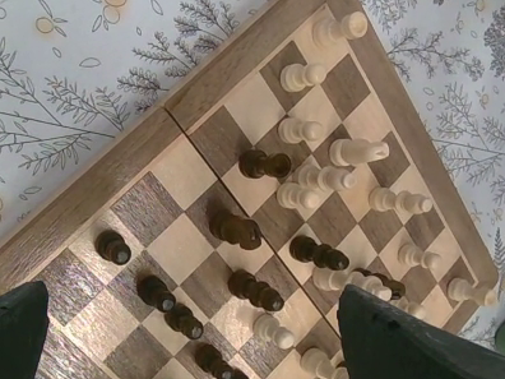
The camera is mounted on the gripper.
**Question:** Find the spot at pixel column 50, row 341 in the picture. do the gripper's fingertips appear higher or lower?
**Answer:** higher

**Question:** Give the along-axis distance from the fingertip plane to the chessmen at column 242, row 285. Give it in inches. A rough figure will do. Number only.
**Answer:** 3

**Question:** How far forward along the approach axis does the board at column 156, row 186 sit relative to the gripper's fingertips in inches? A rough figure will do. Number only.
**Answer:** 4

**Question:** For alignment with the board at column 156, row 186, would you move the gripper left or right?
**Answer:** left

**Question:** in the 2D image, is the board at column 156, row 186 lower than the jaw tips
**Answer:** no

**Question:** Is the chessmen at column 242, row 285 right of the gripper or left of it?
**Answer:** right

